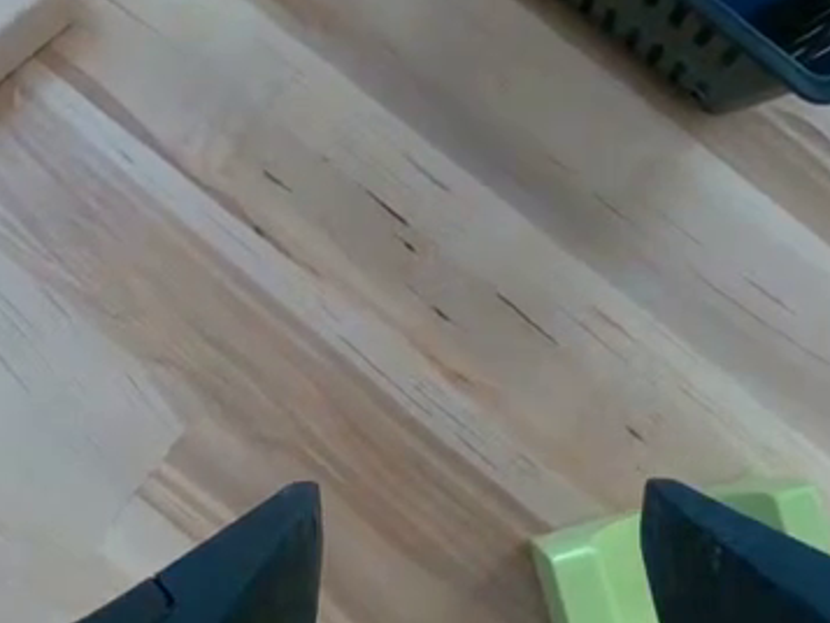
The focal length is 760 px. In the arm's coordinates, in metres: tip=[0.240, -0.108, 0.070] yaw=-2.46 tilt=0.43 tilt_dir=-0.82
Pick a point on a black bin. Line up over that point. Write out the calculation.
Black bin: pixel (721, 29)
Spot straight below the gripper: (467, 482)
Offset right in the image ≈ 0.049 m
Offset up in the image ≈ 0.092 m
Image right, in the arm's axes = (cos(yaw), sin(yaw)) = (cos(-2.46), sin(-2.46)) = (-0.777, -0.630)
Image up, in the arm's axes = (-sin(yaw), cos(yaw)) = (0.630, -0.777)
Move = offset right * image right + offset up * image up = 0.049 * (-0.777, -0.630) + 0.092 * (0.630, -0.777) = (0.020, -0.102) m
Goal = tip + move = (0.240, -0.108) + (0.020, -0.102) = (0.260, -0.210) m
Length of the move = sqrt(0.020^2 + (-0.102)^2) = 0.104 m
Lined up to begin with (within 0.02 m)? 0.104 >= 0.02, so no
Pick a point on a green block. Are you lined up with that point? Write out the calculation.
Green block: pixel (587, 556)
Spot straight below the gripper: (467, 482)
Offset right in the image ≈ 0.025 m
Offset up in the image ≈ -0.015 m
Image right, in the arm's axes = (cos(yaw), sin(yaw)) = (cos(-2.46), sin(-2.46)) = (-0.777, -0.630)
Image up, in the arm's axes = (-sin(yaw), cos(yaw)) = (0.630, -0.777)
Move = offset right * image right + offset up * image up = 0.025 * (-0.777, -0.630) + (-0.015) * (0.630, -0.777) = (-0.029, -0.004) m
Goal = tip + move = (0.240, -0.108) + (-0.029, -0.004) = (0.211, -0.112) m
Length of the move = sqrt((-0.029)^2 + (-0.004)^2) = 0.029 m
Lined up (within 0.02 m)? 0.029 >= 0.02, so no
